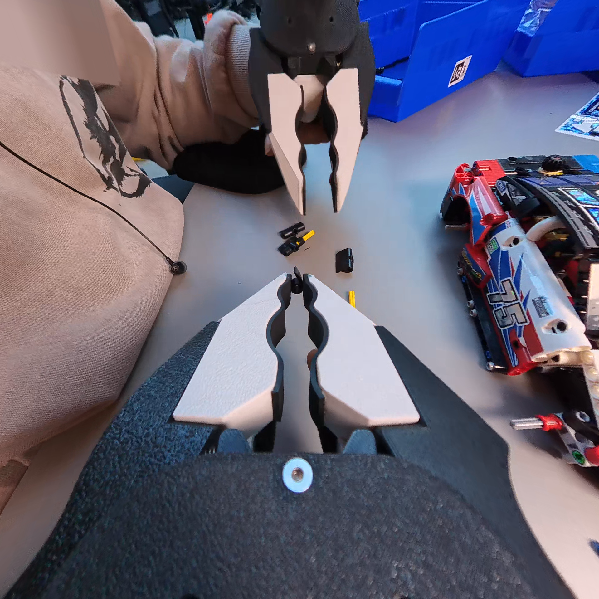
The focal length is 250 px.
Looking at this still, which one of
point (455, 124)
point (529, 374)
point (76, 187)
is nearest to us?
point (529, 374)

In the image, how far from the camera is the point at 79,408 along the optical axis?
0.158 meters

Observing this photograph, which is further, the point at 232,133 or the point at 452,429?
the point at 232,133

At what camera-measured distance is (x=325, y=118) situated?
0.678 feet

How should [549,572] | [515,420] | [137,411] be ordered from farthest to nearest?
[515,420], [137,411], [549,572]

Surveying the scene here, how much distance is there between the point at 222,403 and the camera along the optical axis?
0.067m

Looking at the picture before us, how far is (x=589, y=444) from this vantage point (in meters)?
0.122

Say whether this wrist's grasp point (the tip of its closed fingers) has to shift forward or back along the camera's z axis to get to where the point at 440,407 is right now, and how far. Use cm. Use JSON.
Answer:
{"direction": "back", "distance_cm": 8.6}

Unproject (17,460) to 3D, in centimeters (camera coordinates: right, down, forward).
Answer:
(-18.0, 10.3, 16.1)

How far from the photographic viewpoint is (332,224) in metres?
0.265

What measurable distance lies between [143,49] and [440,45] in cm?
35.8

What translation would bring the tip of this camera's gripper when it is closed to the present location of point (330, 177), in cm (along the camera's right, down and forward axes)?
(2.5, -8.4, 5.1)

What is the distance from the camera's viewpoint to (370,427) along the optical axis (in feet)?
0.206

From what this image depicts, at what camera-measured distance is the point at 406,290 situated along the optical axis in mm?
207

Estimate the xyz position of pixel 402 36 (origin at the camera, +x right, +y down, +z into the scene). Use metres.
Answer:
(0.206, -0.526, 0.502)

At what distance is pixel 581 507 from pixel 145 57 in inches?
20.02

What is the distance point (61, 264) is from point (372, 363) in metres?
0.202

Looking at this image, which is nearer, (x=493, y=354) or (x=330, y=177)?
(x=493, y=354)

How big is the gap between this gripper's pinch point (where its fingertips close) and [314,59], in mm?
171

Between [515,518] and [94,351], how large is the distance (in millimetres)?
214

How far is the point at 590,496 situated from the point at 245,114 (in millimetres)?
403

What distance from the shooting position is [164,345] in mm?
203

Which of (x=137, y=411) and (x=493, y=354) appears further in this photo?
(x=493, y=354)

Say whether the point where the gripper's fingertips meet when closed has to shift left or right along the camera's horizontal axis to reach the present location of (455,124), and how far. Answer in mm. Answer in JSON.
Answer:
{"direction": "right", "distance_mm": 222}

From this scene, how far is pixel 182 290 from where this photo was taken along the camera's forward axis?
23.5cm

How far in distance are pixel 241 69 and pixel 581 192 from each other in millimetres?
293

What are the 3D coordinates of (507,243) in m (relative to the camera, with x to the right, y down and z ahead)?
(0.143, -0.038, 0.172)
